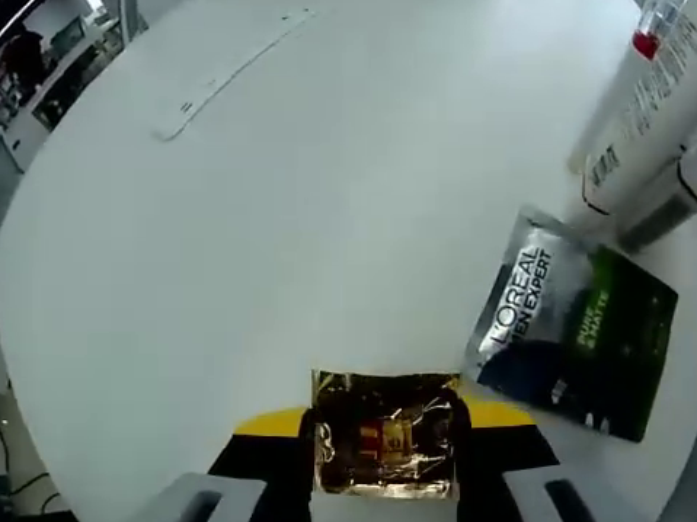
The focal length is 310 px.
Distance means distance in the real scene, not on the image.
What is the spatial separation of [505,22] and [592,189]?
0.310 m

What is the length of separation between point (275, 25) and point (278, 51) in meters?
0.094

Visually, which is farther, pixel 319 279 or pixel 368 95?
pixel 368 95

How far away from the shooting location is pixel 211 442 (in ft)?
0.531

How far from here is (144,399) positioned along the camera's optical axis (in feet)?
0.587

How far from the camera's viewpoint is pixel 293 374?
0.171 m

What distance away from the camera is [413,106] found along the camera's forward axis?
0.227 metres

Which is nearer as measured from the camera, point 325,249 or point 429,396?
point 429,396

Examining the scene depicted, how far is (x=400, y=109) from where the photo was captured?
0.746ft

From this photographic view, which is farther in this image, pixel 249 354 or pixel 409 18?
pixel 409 18

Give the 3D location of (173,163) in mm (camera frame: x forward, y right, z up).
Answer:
(254, -172, 94)

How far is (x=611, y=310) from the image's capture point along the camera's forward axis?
142 mm

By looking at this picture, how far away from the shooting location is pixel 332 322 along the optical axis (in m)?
0.178

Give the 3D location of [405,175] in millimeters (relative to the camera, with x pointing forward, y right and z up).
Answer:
(204, 39, 59)

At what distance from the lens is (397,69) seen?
0.818 feet

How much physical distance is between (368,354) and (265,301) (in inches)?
2.85

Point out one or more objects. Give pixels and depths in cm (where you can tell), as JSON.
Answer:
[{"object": "tall bottle", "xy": [658, 95]}, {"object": "gold foil sachet", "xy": [386, 434], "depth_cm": 11.6}, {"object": "counter", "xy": [309, 204], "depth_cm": 20.8}, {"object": "long white strip", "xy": [233, 70], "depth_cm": 29.7}]

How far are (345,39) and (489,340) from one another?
33.3cm
